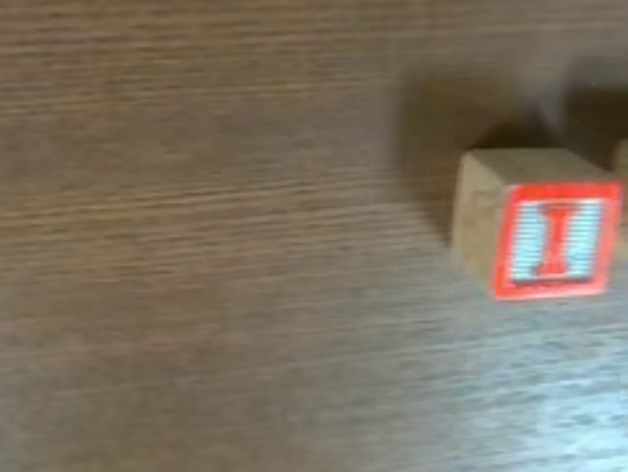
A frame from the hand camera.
Q1. How much depth separates the spot at pixel (3, 183) from the spot at pixel (626, 306) (millimeters)? Digits only.
A1. 48

Q2. Of the spot at pixel (181, 56) and the spot at pixel (303, 410), is the latter farther from the camera? (Y/N)
A2. Y

Q3. Tell me how far it is between the spot at pixel (175, 332) and the spot at pixel (282, 87). (Unit: millimeters) Digits only.
A3. 73

Q4. distance from the spot at pixel (152, 366) to the spot at pixel (181, 56) (millimeters)? Digits only.
A4. 86

Q5. how far away is the spot at pixel (626, 306) from the spot at pixel (3, 183)
(Unit: millimeters) Digits only.
A5. 183

Q6. Guess how far the spot at pixel (152, 366) is from the lens. (Unit: millimeters) Digits only.
A6. 237

Q7. Estimate the distance from the camera to the spot at pixel (175, 332). (Unit: millimeters) Digits only.
A7. 235

